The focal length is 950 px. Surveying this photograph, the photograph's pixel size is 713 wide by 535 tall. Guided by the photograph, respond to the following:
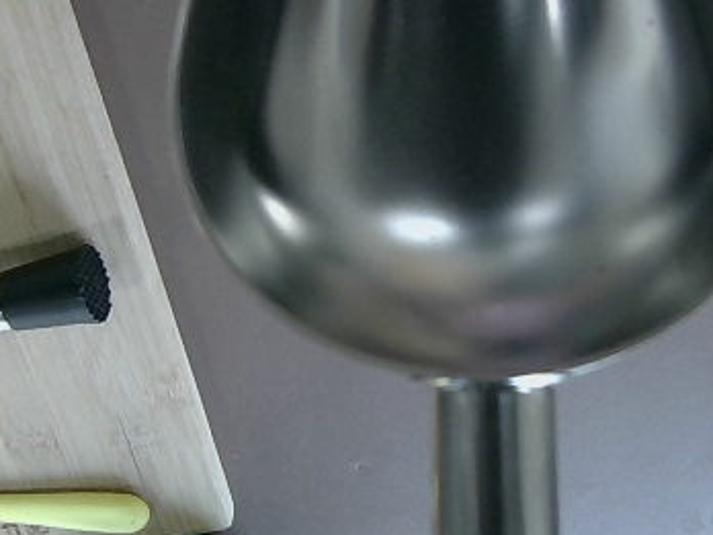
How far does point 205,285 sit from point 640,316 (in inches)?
12.47

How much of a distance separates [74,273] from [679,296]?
292 millimetres

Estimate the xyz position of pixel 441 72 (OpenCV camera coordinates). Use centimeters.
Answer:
(1.1, -2.5, 12.0)

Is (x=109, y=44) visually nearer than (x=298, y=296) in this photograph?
No

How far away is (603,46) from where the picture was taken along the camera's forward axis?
0.121m

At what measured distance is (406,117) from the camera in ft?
0.398

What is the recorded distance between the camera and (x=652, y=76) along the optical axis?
12.2 centimetres

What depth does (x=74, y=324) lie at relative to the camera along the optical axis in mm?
387

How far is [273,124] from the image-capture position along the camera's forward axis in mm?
132

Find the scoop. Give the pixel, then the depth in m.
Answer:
(480, 44), 0.120 m

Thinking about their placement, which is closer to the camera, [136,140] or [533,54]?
[533,54]

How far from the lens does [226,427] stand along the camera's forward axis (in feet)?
1.514

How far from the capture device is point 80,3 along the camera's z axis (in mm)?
368

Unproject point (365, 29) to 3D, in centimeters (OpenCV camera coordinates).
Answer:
(0.1, -3.1, 12.4)

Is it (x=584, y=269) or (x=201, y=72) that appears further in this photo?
(x=201, y=72)

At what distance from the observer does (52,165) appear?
0.382m

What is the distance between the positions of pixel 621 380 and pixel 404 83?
0.365 meters
